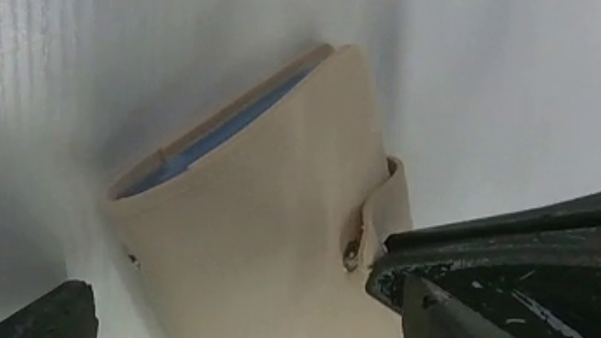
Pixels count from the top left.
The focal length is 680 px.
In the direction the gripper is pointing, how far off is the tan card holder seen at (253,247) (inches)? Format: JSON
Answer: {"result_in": 0.6}
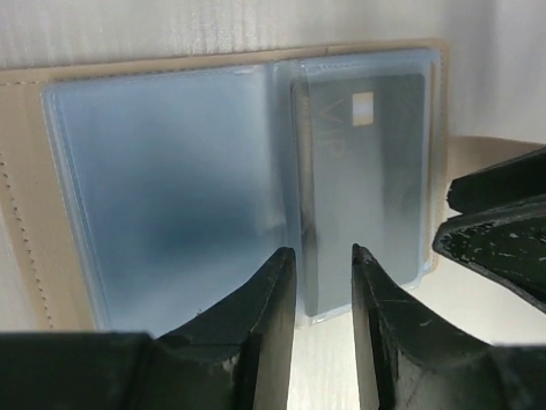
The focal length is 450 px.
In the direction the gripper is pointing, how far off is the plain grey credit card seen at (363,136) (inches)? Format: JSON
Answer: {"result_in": 1.6}
